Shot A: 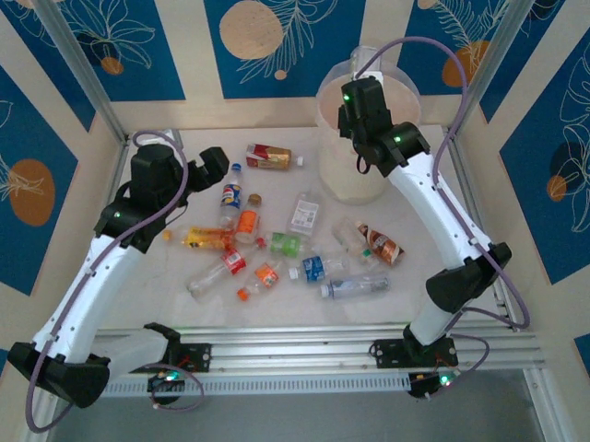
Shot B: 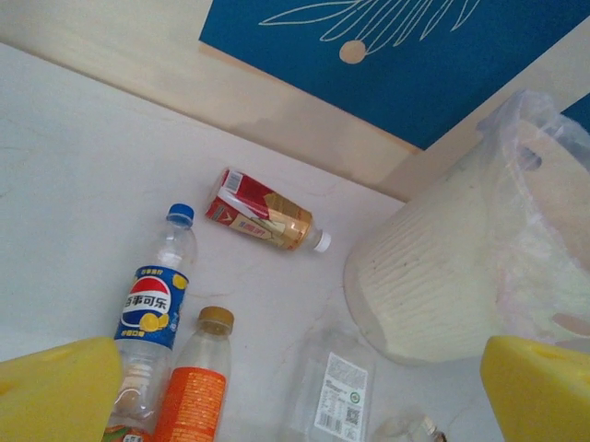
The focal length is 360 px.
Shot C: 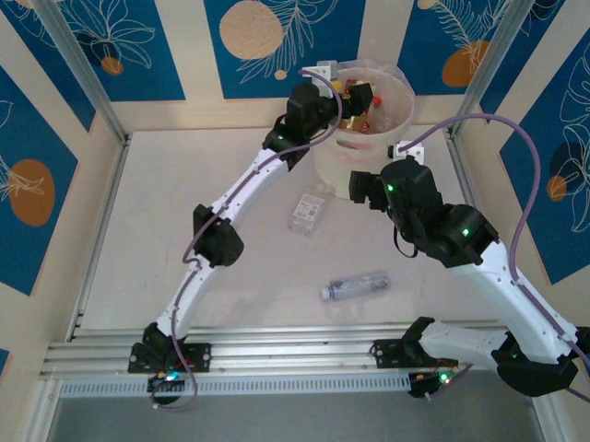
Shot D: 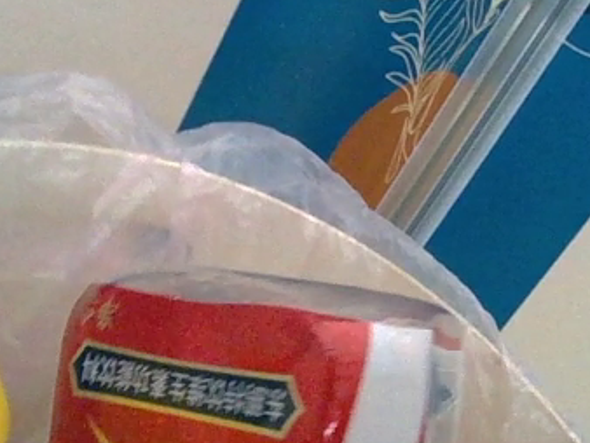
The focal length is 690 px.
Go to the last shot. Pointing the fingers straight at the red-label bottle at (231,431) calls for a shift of 1.5 cm to the left and 0.3 cm down.
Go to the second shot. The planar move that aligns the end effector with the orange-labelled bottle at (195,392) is 9.4 cm to the left and 21.5 cm down.
